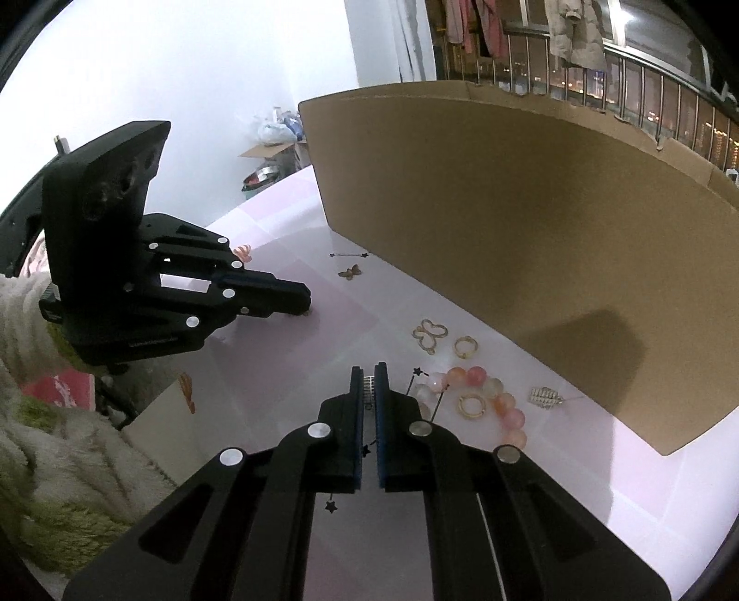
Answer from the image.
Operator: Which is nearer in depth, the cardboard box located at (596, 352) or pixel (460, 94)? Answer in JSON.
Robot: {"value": "cardboard box located at (596, 352)"}
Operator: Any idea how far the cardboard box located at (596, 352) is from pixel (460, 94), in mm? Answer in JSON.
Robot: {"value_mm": 302}
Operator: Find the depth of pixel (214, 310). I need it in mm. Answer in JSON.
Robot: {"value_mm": 137}
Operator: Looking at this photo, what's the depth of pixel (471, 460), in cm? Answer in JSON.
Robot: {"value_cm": 7.0}
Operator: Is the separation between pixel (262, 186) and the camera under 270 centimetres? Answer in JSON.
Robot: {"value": true}
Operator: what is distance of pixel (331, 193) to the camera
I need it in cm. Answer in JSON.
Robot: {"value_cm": 20.7}
